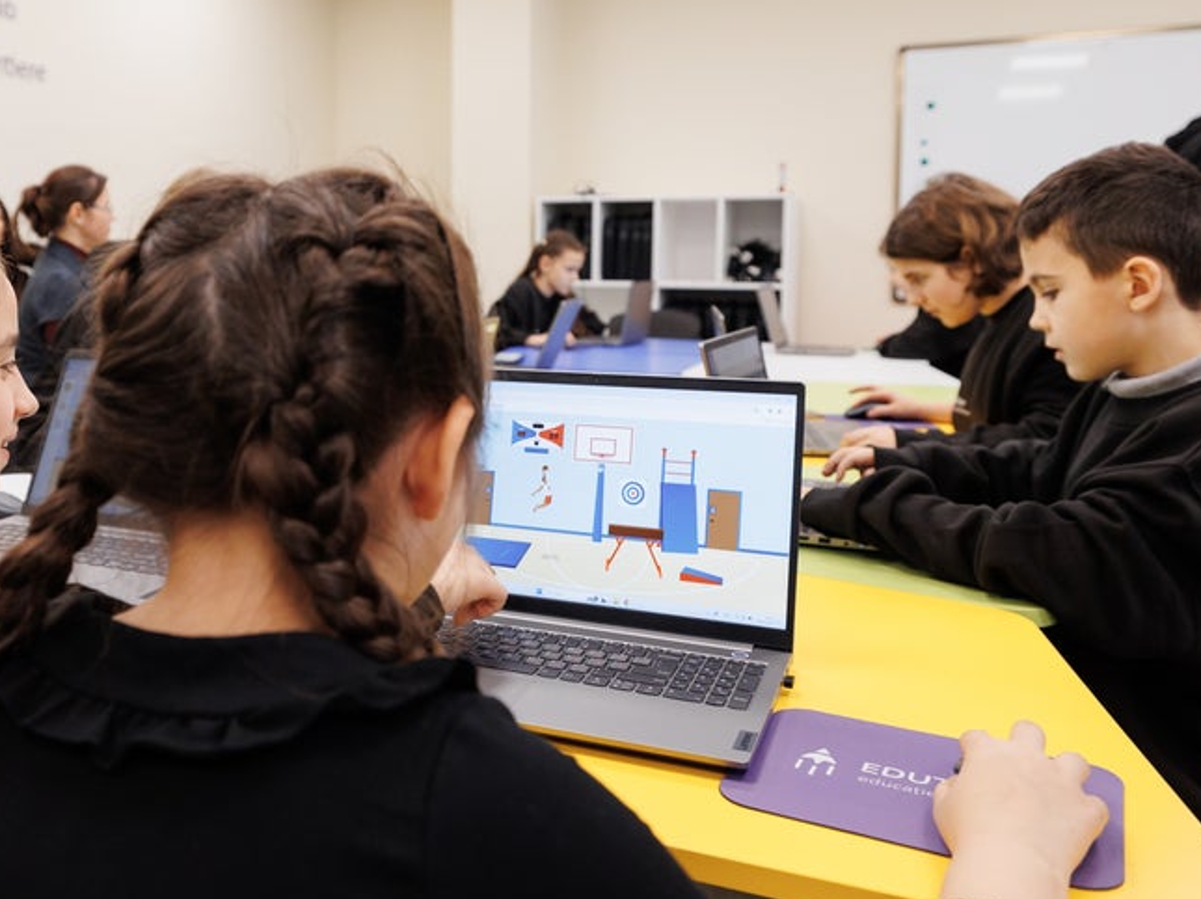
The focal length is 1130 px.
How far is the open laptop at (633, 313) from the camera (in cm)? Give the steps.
Opposite edges: (636, 281), (626, 346)
Physical size ≈ 26.7 cm
Size in the image = sqrt((636 - 626)^2 + (346 - 281)^2) = 66 px
Depth = focal length * physical size / size in the image = 1130 * 26.7 / 66 = 457.1 cm
